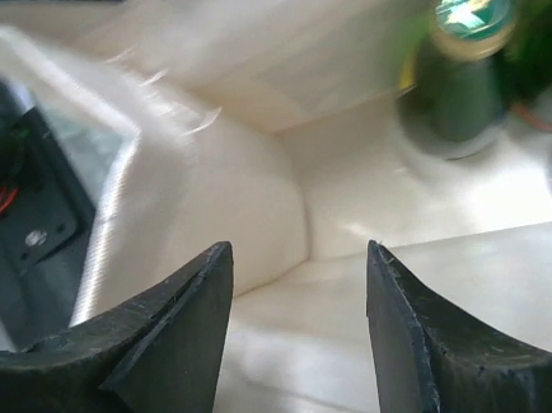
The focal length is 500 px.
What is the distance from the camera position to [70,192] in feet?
1.404

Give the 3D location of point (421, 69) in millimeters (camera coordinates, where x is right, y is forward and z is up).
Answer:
(67, 223, 63)

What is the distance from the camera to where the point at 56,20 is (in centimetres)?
15.1

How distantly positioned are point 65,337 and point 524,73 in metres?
0.280

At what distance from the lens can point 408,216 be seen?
35.0cm

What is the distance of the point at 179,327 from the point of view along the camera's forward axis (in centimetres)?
9.7

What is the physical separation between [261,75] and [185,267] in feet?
0.442

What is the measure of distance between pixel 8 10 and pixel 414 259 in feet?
0.841

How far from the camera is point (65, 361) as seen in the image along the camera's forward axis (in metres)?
0.065

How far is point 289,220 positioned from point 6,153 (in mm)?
250

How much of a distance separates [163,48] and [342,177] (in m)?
0.213

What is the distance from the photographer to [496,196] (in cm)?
33.4

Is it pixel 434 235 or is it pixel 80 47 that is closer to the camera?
pixel 80 47

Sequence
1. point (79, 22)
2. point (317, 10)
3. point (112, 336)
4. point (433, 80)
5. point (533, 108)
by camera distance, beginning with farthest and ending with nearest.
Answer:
point (533, 108), point (433, 80), point (317, 10), point (79, 22), point (112, 336)

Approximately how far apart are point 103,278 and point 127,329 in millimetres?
56

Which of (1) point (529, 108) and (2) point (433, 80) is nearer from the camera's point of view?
(2) point (433, 80)

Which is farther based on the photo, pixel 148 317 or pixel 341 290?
pixel 341 290

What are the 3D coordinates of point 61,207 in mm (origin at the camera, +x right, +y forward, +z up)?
(-175, 423, -1)

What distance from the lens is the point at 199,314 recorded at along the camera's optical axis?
0.362ft

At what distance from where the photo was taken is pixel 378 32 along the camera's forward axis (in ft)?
0.831

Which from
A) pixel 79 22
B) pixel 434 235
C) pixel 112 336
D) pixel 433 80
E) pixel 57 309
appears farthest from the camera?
pixel 57 309

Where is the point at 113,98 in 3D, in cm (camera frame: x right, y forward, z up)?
(-4.5, 14.1, 3.0)

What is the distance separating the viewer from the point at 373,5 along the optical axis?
0.212m
